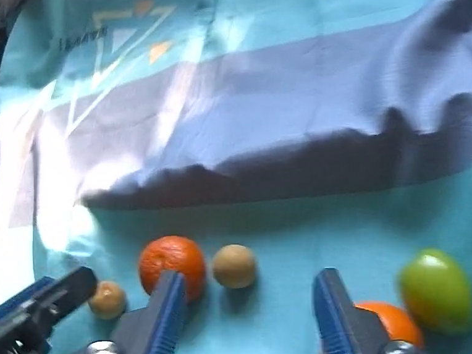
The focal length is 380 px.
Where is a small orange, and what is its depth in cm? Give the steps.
Position in the image: (180, 254)
Endpoints: (138, 260), (205, 272)
Size in pixels = sqrt((205 - 138)^2 + (272 - 260)^2) = 68 px
Physical size ≈ 4.0 cm
Distance = focal length * physical size / size in pixels = 380 * 4.0 / 68 = 22.4 cm
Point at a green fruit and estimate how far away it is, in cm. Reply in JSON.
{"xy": [437, 293], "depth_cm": 14.5}
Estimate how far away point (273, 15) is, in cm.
32.7
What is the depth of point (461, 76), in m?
0.190
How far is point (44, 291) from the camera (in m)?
0.164
